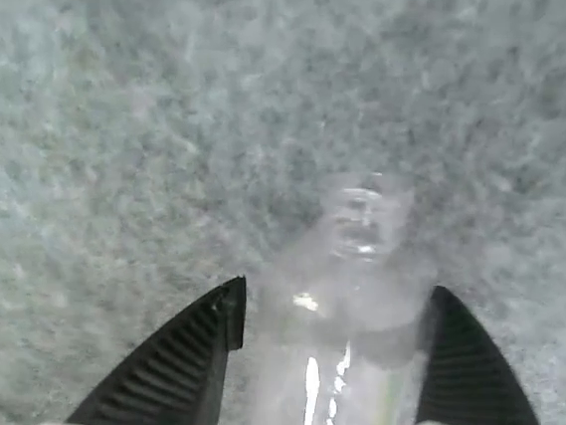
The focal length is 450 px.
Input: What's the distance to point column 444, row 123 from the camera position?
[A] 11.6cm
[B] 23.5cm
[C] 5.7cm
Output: A
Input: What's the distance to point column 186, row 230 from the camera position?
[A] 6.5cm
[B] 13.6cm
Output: B
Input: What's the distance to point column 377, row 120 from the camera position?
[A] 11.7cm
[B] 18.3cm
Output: A
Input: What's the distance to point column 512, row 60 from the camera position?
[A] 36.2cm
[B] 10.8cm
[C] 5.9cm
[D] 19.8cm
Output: B
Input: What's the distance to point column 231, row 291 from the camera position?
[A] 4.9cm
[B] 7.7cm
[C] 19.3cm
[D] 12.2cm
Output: D
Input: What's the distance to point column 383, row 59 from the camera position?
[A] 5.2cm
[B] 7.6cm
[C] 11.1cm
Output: C
